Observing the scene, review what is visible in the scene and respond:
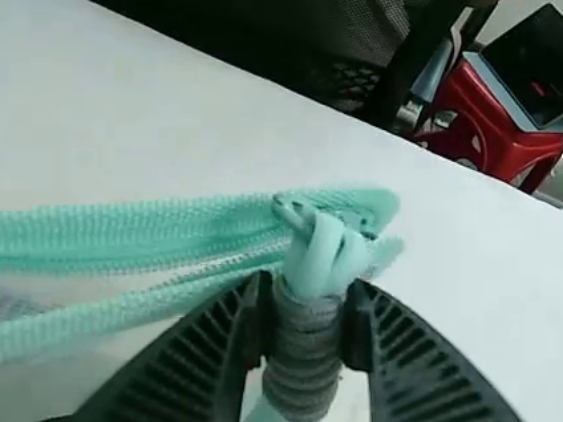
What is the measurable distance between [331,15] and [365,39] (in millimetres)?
45

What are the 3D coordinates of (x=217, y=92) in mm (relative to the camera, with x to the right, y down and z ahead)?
(-51, -94, 482)

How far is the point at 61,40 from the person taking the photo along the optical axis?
465mm

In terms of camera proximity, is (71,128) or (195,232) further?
(71,128)

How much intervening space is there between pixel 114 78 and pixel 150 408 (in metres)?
0.395

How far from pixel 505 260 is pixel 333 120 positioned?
0.596 ft

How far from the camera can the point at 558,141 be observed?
1328 millimetres

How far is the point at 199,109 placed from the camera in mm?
463

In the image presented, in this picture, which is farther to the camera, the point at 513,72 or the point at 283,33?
the point at 513,72

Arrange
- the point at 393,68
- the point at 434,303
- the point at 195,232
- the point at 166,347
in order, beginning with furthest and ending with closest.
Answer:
the point at 393,68
the point at 434,303
the point at 195,232
the point at 166,347

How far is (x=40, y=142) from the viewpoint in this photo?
0.398 m

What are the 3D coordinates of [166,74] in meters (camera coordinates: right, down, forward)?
(-0.088, -0.106, 0.476)

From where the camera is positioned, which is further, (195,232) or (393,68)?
(393,68)

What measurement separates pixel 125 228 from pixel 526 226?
16.47 inches

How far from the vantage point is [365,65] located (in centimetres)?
68.8

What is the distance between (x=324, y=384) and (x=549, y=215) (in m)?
0.429

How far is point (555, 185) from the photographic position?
1.912 metres

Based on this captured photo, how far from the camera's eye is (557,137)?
1313 millimetres

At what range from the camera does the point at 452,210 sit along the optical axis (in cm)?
47.4

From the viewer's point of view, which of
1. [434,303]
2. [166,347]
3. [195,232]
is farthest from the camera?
[434,303]

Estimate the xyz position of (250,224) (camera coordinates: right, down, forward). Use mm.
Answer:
(-8, 4, 160)

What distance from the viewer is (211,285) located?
154 mm

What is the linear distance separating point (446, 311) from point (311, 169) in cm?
14.6
